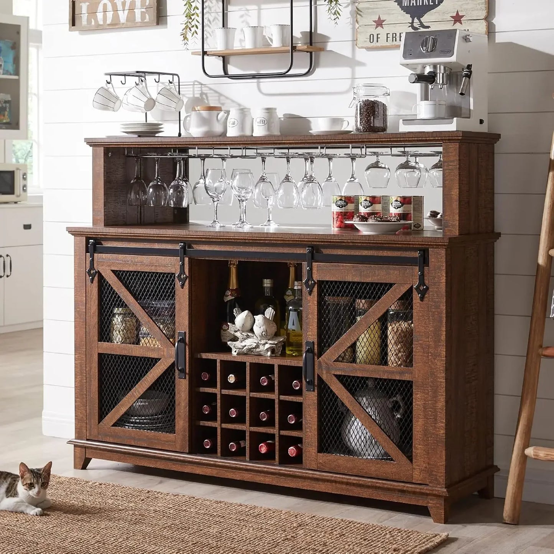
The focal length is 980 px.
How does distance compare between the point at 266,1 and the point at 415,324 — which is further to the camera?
the point at 266,1

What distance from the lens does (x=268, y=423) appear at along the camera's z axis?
3910 mm

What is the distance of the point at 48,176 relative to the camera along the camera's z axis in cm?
476

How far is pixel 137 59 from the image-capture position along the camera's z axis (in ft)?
14.8

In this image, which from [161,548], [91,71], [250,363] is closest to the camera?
[161,548]

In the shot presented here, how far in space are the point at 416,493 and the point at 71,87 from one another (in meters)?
2.52

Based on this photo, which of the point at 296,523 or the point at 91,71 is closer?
the point at 296,523

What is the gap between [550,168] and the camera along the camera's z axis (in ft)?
11.6

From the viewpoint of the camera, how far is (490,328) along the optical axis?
3.80 m

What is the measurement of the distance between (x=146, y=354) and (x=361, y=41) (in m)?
1.54

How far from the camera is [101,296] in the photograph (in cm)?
414

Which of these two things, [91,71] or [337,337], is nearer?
[337,337]

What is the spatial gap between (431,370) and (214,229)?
1.10m

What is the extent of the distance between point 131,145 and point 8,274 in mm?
4160

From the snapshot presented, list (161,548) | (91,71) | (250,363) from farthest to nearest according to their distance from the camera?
(91,71) → (250,363) → (161,548)

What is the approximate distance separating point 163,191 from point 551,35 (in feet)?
5.53

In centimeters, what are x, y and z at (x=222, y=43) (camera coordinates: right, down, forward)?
(-23, -100, 419)

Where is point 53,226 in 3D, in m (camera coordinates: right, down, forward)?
(-1.08, -0.24, 4.76)

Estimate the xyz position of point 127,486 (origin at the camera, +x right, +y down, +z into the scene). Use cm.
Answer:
(-60, 84, 393)

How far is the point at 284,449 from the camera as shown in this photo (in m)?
3.85

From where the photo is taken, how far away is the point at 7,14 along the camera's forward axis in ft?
25.9

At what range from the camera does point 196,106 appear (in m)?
4.37

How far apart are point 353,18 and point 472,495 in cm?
198
